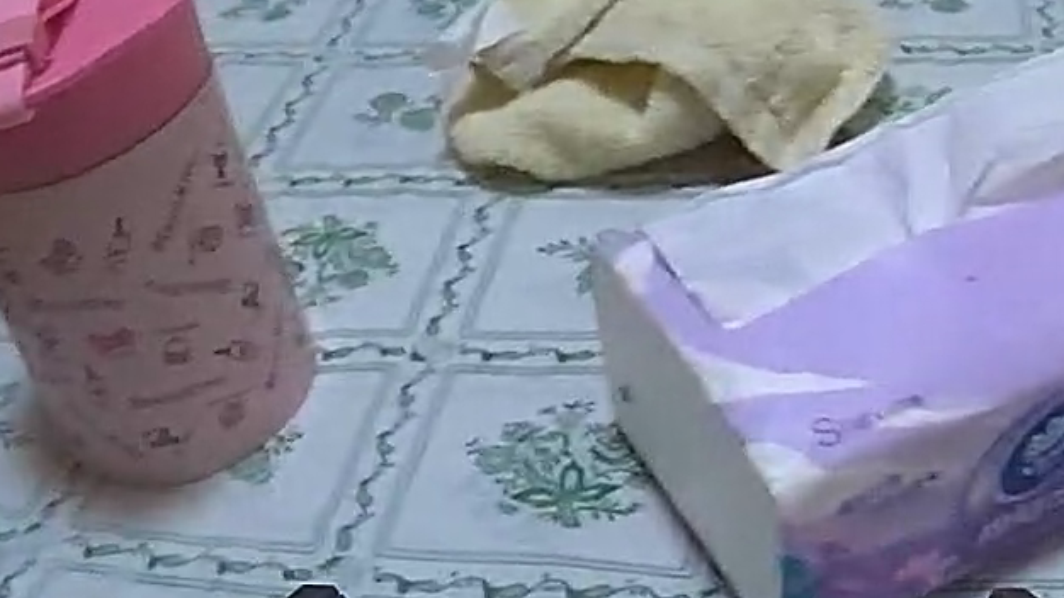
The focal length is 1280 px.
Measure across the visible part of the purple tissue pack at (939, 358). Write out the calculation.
Actual size ≈ 11.0 cm
Edge pixels: (841, 148), (1031, 556)
Size in the image = √((1031 − 841)² + (556 − 148)²) = 450 px
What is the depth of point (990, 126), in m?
0.30
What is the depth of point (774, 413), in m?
0.26
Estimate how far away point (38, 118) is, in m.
0.27
